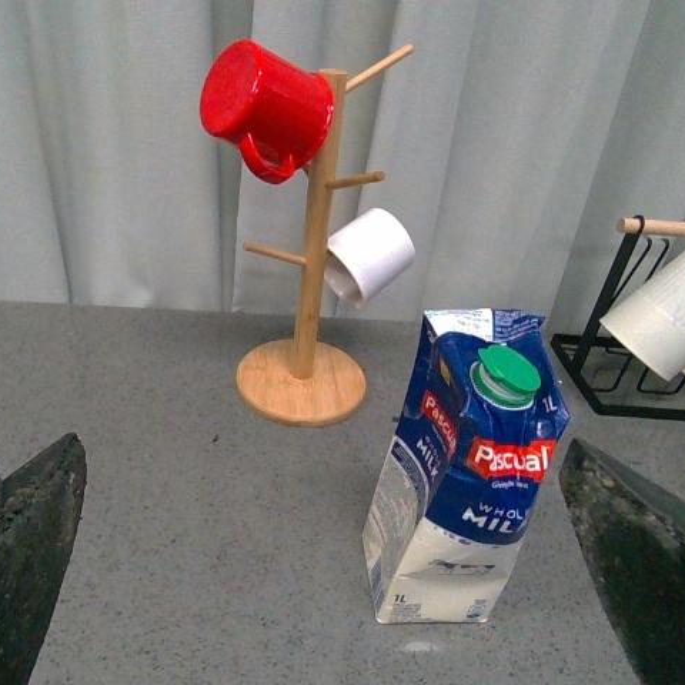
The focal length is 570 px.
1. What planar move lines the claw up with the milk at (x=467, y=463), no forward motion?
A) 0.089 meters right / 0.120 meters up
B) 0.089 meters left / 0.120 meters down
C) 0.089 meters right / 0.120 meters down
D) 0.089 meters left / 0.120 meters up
C)
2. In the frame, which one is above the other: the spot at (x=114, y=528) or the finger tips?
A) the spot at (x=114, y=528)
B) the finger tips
B)
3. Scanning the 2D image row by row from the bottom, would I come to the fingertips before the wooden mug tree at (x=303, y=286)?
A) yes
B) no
A)
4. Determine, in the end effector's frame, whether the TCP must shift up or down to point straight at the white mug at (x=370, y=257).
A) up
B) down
B)
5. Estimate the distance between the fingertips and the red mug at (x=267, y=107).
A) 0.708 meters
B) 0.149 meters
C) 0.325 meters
C)
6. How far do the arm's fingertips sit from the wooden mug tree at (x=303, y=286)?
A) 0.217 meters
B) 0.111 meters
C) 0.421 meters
C)
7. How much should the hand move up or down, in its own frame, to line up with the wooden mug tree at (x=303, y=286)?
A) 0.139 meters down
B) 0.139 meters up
A)
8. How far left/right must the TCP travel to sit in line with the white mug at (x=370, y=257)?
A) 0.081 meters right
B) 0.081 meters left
A)
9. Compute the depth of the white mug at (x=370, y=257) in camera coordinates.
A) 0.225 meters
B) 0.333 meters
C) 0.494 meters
C)
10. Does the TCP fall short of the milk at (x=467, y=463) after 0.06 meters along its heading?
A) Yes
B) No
A)
